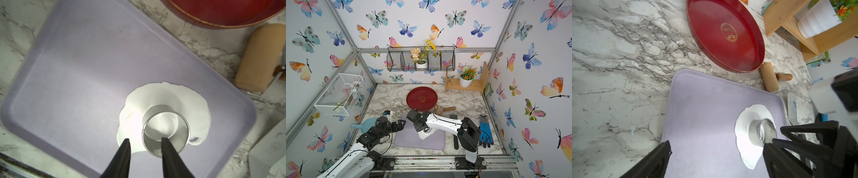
the mat at x=77, y=77 distance to camera: 0.170 metres.
distance between the mat at x=77, y=77 and the dough at x=135, y=107: 0.110 metres.
the dough at x=135, y=107 z-depth: 0.179 metres.
